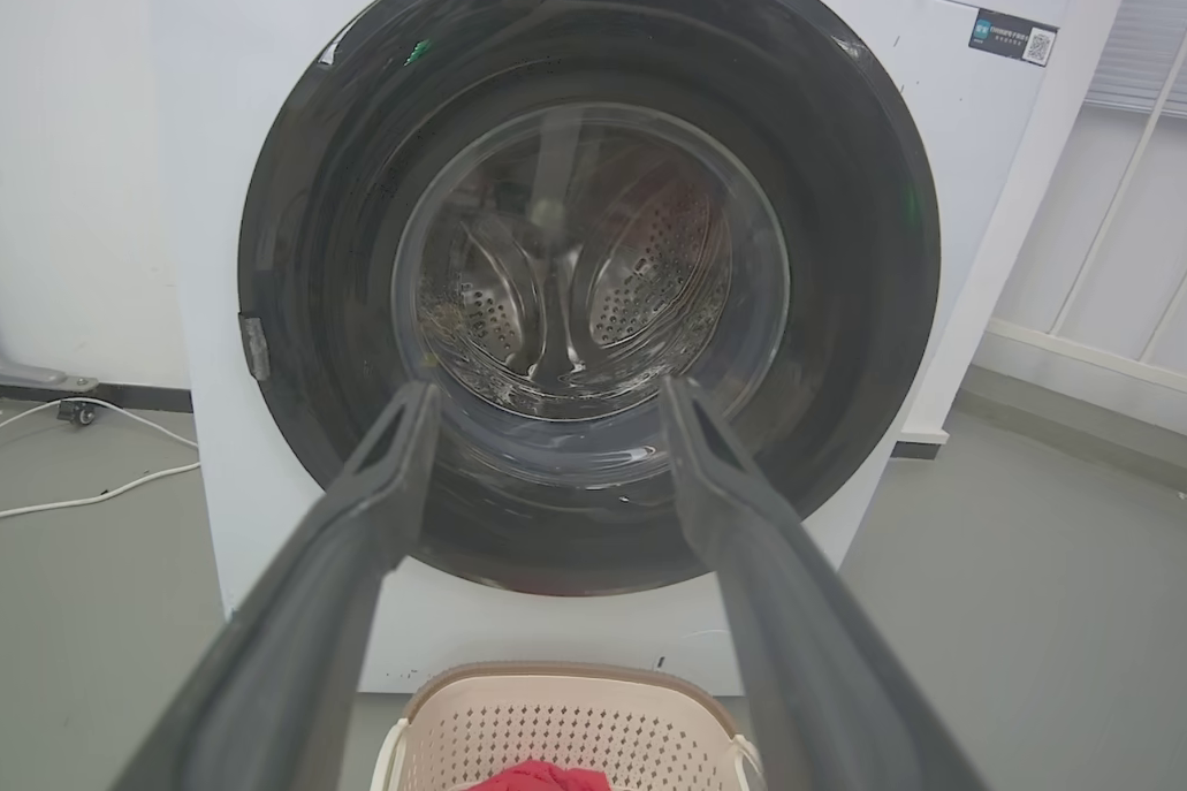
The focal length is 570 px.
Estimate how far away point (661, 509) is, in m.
0.479
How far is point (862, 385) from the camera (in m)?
0.428
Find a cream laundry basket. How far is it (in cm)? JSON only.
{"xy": [624, 723], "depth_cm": 54.5}
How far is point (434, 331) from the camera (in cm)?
46.2
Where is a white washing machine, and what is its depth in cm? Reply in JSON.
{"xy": [552, 182], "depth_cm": 42.0}
